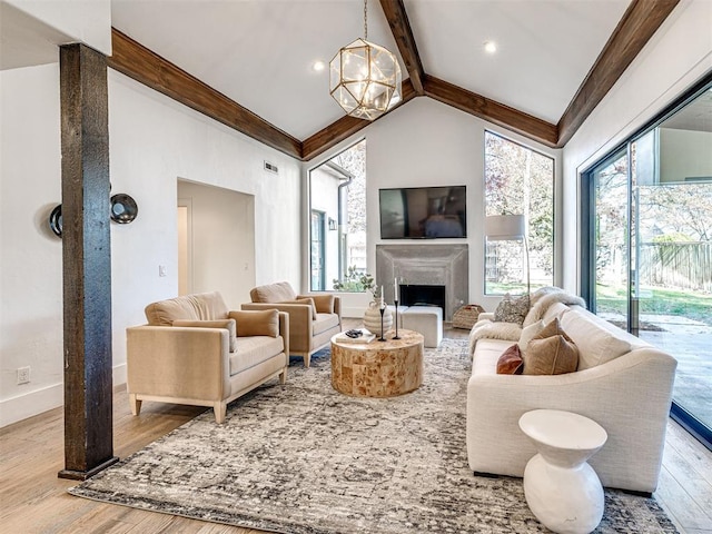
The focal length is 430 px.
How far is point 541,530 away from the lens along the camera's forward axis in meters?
1.86

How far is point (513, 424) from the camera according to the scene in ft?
7.34

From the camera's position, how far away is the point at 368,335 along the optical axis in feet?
13.3

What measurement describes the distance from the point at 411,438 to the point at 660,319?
2.33 meters

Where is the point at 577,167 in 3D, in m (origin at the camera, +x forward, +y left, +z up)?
(5.95, -3.07, 1.38)

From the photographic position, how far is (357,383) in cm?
361

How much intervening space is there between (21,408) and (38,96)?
7.96ft

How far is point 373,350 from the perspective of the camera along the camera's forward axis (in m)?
3.54

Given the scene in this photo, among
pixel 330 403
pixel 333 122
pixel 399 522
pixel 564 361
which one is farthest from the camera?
pixel 333 122

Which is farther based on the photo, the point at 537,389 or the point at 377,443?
the point at 377,443

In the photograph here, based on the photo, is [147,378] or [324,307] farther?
[324,307]

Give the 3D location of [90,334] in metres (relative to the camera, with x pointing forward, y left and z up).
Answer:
(2.36, 1.46, -0.37)

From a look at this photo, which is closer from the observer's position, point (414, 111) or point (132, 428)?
point (132, 428)

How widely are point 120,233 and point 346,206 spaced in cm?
490

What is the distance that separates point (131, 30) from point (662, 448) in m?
5.09

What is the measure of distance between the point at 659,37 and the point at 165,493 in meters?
4.46

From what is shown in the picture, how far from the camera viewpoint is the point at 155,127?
4621 millimetres

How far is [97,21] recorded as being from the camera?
95.0 inches

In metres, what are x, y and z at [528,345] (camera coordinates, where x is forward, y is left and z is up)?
(2.50, -1.01, -0.46)

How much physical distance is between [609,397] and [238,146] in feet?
18.3

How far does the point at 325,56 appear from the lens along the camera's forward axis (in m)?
5.61

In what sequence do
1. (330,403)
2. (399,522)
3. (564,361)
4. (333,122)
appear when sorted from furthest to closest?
1. (333,122)
2. (330,403)
3. (564,361)
4. (399,522)

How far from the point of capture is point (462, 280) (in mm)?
7559
